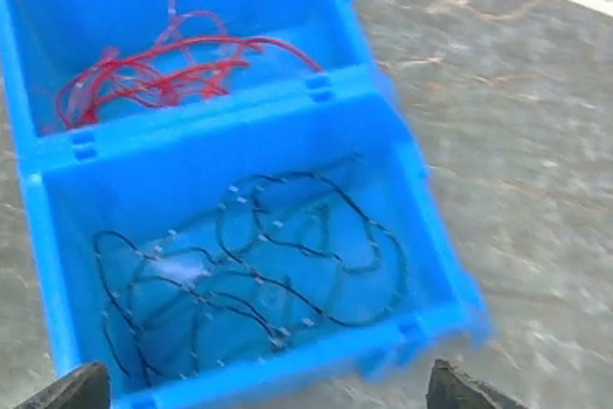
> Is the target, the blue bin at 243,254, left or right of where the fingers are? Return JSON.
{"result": "left"}
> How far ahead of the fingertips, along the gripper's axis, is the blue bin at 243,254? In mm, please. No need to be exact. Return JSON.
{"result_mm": 223}
